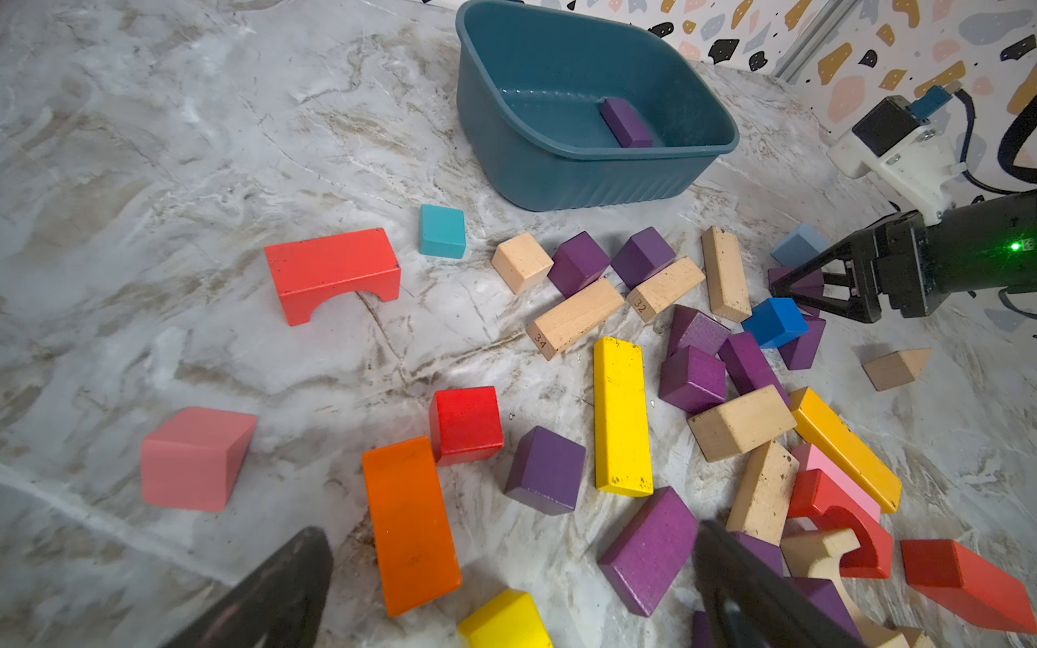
**Question:** Which of the two gets the smaller horizontal pixel coordinate, the yellow bar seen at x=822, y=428 or the light blue block seen at x=440, y=219?
**Answer:** the light blue block

**Question:** If the robot kept only the right half of the image, would the yellow bar still be visible?
**Answer:** yes

**Question:** If the only one of the yellow bar and the orange block seen at x=419, y=568 left unmoved is the one nearest the lens, is the orange block seen at x=419, y=568 left unmoved?
**Answer:** yes

**Question:** Considering only the orange block seen at x=419, y=568 and the yellow bar, is the orange block seen at x=419, y=568 in the background or the foreground?
**Answer:** the foreground

